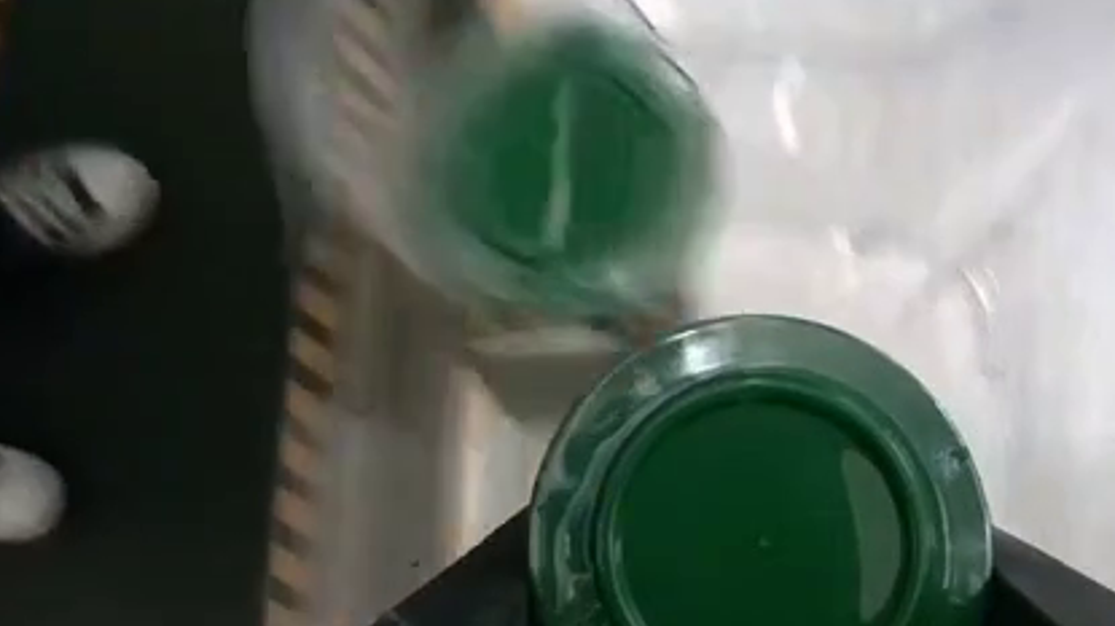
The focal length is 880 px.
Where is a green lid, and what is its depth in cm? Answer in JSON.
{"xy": [764, 514], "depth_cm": 8.4}
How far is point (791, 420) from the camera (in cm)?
8.6
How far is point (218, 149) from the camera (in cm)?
107.8
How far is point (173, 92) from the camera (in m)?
1.089
